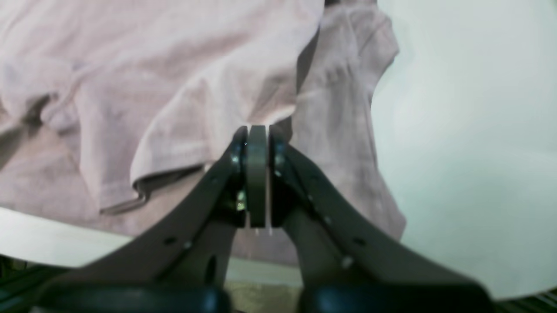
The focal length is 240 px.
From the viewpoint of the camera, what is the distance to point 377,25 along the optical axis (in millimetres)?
165

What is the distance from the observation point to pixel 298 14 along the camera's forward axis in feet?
0.538

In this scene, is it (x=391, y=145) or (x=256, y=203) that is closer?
(x=256, y=203)

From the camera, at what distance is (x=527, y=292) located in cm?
15.7

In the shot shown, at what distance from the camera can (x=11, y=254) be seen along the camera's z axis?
156 mm

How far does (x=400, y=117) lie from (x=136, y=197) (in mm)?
181

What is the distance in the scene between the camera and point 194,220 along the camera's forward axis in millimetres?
65

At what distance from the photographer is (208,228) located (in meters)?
0.066

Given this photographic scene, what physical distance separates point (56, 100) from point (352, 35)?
207mm

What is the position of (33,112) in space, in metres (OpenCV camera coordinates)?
(-0.168, -0.030, 0.161)

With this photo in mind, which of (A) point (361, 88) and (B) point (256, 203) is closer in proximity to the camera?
(B) point (256, 203)

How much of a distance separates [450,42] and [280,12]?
12.1cm

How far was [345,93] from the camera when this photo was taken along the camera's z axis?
0.161 metres

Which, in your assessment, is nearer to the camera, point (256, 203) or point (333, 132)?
point (256, 203)

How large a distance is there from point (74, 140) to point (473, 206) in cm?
27.3

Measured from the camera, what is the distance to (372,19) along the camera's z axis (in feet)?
0.542

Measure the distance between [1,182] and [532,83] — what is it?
373 millimetres

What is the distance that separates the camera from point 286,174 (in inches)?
3.42

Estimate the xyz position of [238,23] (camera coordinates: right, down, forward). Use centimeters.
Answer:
(-2.7, -8.9, 15.9)

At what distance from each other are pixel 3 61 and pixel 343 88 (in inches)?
9.50

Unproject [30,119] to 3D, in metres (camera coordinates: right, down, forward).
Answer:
(-0.172, -0.026, 0.162)
